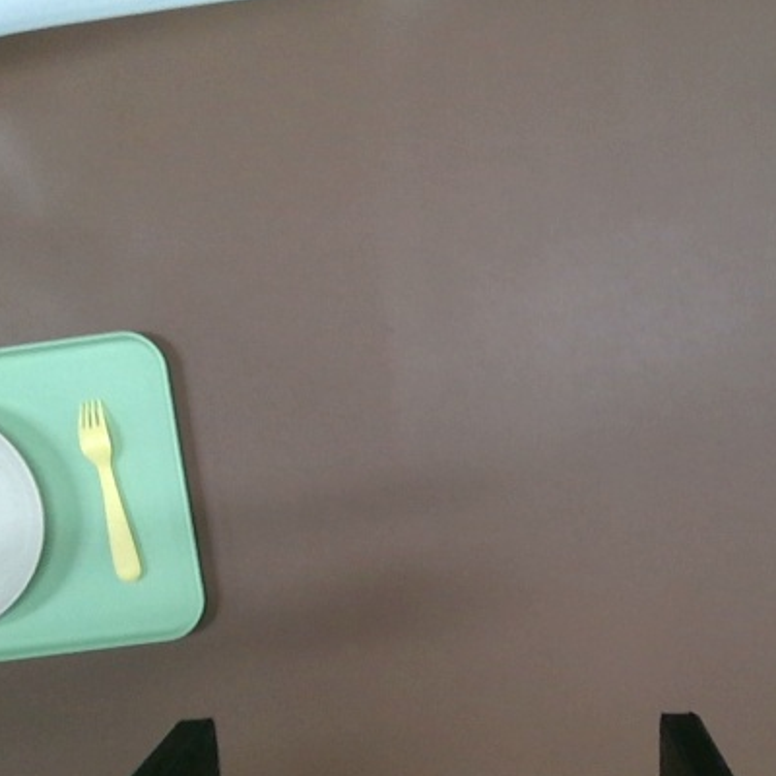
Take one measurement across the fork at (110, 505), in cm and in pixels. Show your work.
Physical size: about 15.6 cm
Edge pixels: (86, 403), (128, 581)
Apparent size = sqrt((128 - 86)^2 + (581 - 403)^2) = 183 px
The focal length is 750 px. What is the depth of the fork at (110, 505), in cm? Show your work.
Distance from the camera = focal length * physical size / apparent size = 750 * 15.6 / 183 = 63.9 cm
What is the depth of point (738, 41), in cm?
60.3
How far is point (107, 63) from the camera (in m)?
0.613
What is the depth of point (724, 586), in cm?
64.3
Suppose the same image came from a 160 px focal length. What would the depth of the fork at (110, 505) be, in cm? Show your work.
Distance from the camera = focal length * physical size / apparent size = 160 * 15.6 / 183 = 13.6 cm
